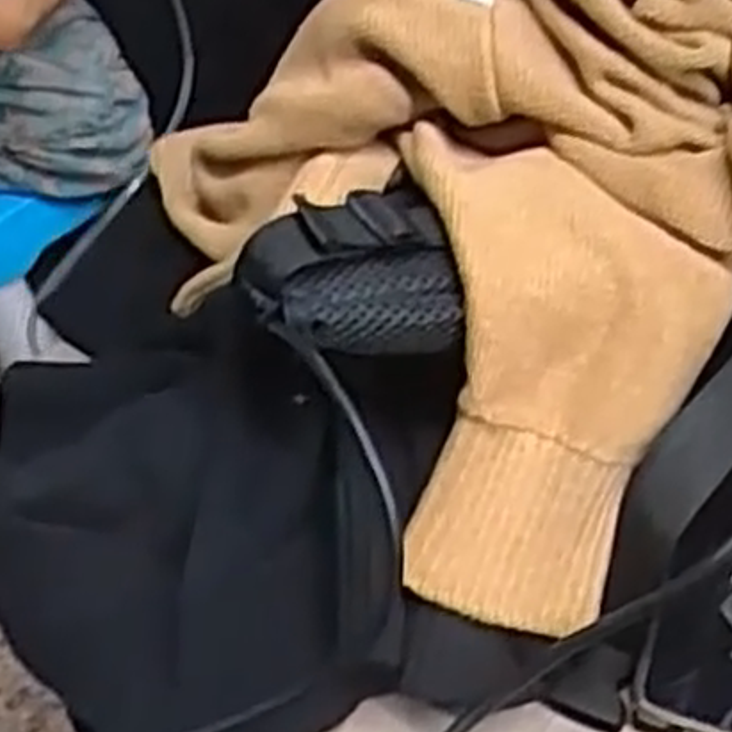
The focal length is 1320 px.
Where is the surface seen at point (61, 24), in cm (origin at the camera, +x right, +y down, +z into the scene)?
(-26.8, -30.2, 118.4)

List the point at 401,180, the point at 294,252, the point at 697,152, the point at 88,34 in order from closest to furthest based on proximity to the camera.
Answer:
1. the point at 294,252
2. the point at 697,152
3. the point at 401,180
4. the point at 88,34

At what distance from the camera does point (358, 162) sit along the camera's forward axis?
570 mm

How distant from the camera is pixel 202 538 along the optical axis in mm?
518

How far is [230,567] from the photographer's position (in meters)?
0.515

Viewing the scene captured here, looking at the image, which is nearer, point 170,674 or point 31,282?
point 170,674

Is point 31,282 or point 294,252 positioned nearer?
point 294,252

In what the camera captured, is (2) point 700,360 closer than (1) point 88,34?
Yes

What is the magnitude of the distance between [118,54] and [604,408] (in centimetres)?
85.7

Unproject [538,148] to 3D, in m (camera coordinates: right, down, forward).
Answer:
(0.070, -0.089, 0.531)

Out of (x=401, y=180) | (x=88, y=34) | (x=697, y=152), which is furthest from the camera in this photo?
(x=88, y=34)

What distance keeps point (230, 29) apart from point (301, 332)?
1.072 meters

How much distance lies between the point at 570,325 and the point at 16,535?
0.808 feet

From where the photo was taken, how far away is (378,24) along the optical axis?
53.9 cm

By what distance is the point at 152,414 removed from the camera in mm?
549

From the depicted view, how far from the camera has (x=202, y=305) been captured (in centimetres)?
59.8

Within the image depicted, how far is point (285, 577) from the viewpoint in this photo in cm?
51.0

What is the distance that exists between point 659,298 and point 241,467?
0.174 m

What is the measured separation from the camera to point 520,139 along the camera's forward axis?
21.15 inches

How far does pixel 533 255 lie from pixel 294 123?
14.5cm

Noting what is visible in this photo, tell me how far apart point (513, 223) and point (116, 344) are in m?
0.221

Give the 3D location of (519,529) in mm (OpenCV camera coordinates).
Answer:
(57, 61, 486)

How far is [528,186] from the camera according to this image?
51.1cm
